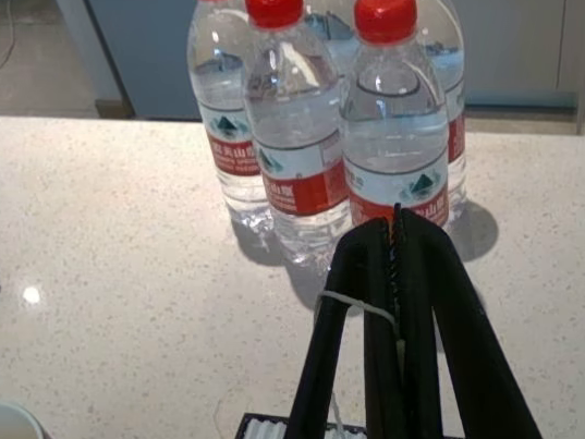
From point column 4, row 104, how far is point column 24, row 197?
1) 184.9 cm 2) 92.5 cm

1

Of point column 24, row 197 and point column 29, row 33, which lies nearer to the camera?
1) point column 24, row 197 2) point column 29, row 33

1

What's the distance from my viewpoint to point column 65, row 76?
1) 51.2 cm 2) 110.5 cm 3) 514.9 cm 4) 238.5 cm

4

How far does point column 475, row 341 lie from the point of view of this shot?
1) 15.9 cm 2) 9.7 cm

2

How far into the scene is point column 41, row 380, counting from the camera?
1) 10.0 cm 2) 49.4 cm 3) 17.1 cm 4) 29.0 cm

2

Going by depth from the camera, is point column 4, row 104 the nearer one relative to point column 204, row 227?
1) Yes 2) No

2

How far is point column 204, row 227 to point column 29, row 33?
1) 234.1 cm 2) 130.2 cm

1

